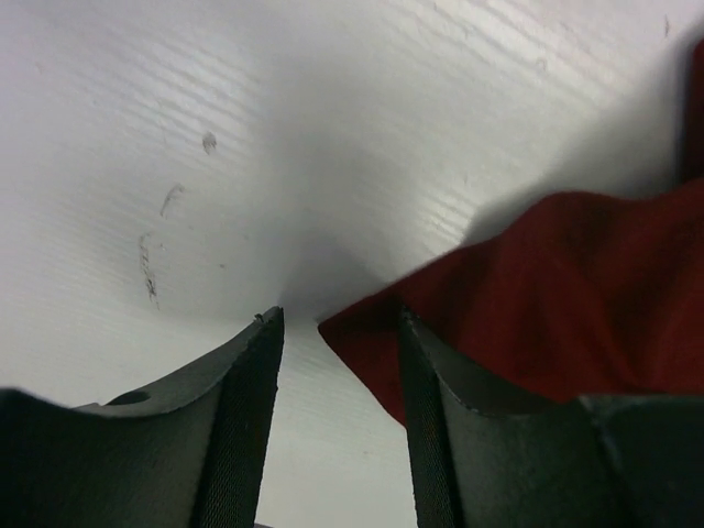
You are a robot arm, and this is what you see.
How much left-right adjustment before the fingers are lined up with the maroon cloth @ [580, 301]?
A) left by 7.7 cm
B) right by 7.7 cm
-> B)
